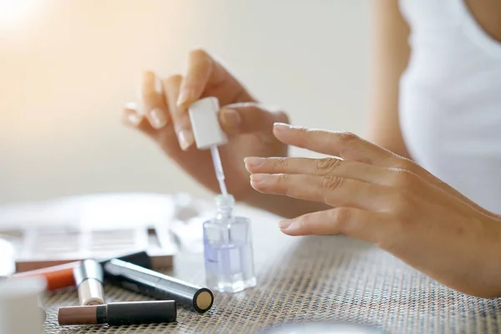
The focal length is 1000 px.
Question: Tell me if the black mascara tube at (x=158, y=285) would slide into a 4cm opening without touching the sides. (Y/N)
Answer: Y

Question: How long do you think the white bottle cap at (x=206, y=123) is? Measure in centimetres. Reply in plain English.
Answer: Roughly 3cm at its longest.

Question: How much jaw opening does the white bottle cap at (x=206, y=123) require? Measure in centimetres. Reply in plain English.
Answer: About 2cm across.

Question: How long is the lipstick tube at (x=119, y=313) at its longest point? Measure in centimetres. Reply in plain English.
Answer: close to 7cm

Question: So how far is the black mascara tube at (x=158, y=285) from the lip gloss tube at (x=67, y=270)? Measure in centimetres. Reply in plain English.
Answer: About 7cm apart.

